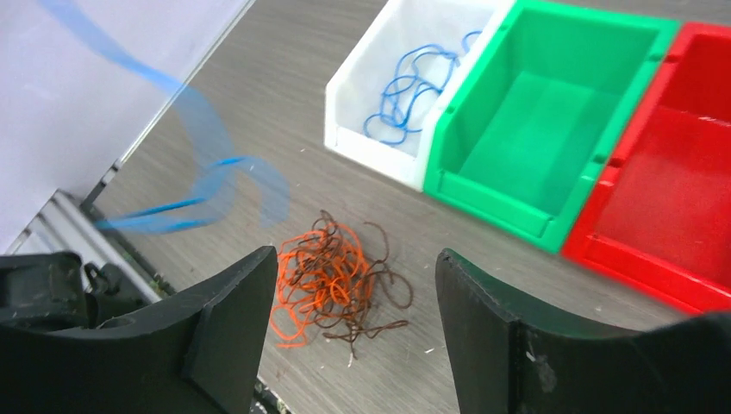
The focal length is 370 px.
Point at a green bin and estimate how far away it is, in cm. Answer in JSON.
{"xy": [536, 116], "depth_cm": 35.5}
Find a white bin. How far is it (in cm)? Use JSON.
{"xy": [415, 23], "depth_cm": 40.6}
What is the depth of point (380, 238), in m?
0.365
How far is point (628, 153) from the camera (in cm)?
24.2
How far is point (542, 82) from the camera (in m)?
0.365
